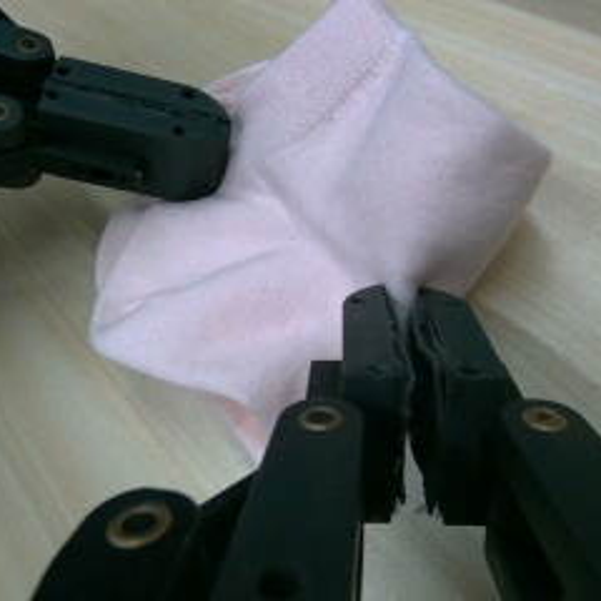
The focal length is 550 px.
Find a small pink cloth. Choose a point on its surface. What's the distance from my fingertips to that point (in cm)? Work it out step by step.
Where the fingertips would meet: at (397, 331), depth: about 11.2 cm
Small pink cloth: at (376, 194), depth: about 8.9 cm
Ahead = object depth - fingertip depth = 8.9 - 11.2 = -2.3 cm
Right of the fingertips: about -0.5 cm
Down from the fingertips: about -2.4 cm
Distance = sqrt(ahead^2 + right^2 + down^2) = sqrt((-2.3)^2 + (-0.5)^2 + (-2.4)^2) = 3.4 cm
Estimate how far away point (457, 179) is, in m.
0.081
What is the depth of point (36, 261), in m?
0.171
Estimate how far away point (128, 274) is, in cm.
11.5
